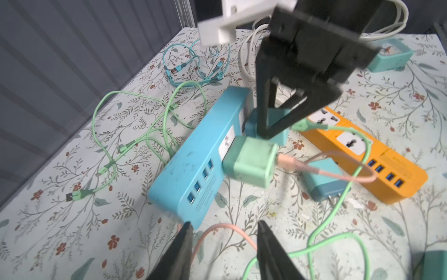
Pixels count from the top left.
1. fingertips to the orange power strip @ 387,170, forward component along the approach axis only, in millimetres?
96 millimetres.
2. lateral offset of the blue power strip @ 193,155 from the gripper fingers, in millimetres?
Left 26 millimetres.
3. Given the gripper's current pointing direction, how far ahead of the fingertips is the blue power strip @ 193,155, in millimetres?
55 millimetres.
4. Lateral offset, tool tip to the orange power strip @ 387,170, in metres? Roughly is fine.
Right 0.21 metres.
